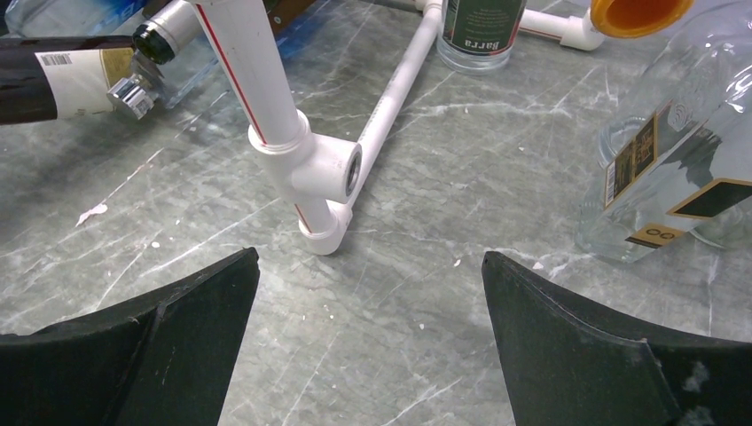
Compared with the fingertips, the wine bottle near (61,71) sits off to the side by 29 centimetres to the left.
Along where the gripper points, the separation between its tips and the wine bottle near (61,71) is 24 centimetres.
